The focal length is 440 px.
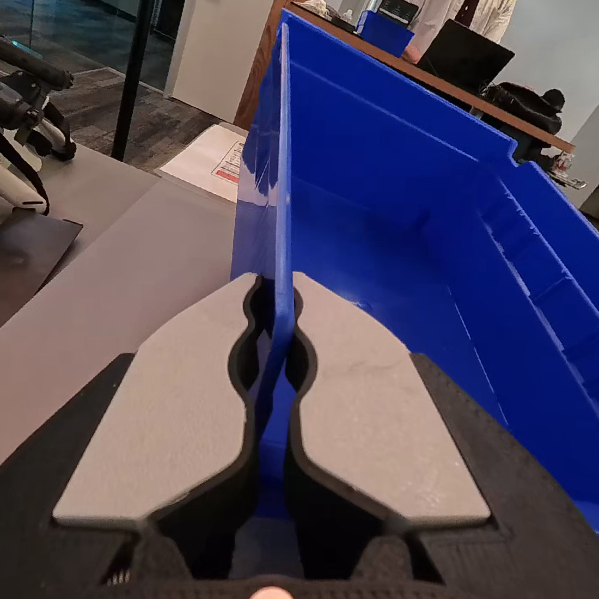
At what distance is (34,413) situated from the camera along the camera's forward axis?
186 mm

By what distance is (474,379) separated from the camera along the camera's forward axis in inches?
11.41

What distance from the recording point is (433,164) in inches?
14.63

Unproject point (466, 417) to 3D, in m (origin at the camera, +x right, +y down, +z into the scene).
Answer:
(0.030, 0.021, 0.080)

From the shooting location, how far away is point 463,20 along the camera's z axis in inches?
87.31

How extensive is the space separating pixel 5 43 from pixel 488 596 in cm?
70.7

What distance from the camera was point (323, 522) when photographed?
0.070 meters

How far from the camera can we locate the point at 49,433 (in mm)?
72

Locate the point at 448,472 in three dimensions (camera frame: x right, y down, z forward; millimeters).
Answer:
(23, 28, 70)

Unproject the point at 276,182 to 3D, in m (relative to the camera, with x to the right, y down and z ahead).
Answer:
(-0.008, -0.040, 0.153)

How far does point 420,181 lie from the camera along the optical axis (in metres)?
0.379

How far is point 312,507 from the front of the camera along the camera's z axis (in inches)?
2.74

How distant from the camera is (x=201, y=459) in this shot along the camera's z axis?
2.73 inches

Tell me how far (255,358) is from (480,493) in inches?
2.09
